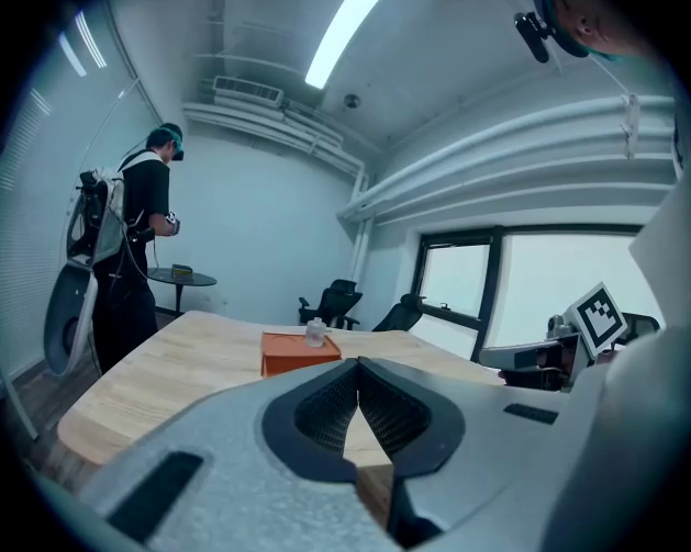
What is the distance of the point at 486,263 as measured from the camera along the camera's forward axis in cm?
124.5

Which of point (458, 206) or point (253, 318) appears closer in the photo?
point (458, 206)

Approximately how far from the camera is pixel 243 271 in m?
2.064

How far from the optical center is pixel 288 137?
1823 mm

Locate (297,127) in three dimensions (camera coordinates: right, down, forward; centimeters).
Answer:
(-65.0, -196.6, 173.0)

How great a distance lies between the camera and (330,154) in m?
2.110

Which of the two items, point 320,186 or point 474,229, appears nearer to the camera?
point 474,229

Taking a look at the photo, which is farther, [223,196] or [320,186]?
[320,186]

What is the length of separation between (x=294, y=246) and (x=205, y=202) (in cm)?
139.4

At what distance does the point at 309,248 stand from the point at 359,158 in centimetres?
174.8

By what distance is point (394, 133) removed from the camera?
1.971 metres

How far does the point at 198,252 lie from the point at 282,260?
3.830 feet

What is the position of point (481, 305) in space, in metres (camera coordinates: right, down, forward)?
(1.160, 0.253, 1.164)

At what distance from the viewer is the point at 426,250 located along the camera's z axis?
1893mm

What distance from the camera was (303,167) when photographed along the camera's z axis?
2296 millimetres

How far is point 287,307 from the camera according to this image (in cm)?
235.4

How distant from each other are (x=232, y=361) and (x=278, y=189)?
240.8 centimetres
